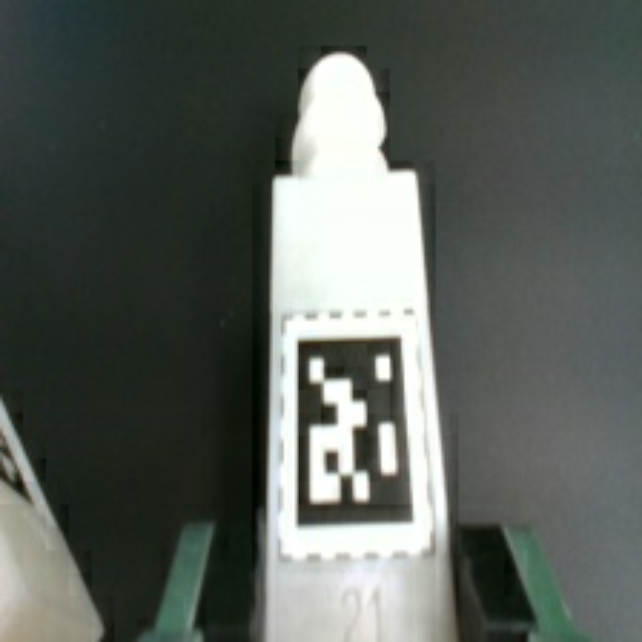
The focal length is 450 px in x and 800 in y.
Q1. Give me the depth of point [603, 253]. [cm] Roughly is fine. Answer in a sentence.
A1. By my estimate, point [603, 253] is 13 cm from the camera.

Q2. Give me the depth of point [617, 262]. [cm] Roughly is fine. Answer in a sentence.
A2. By my estimate, point [617, 262] is 13 cm from the camera.

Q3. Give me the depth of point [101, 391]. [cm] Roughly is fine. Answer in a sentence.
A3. By my estimate, point [101, 391] is 12 cm from the camera.

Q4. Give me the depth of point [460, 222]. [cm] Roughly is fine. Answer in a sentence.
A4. By my estimate, point [460, 222] is 13 cm from the camera.

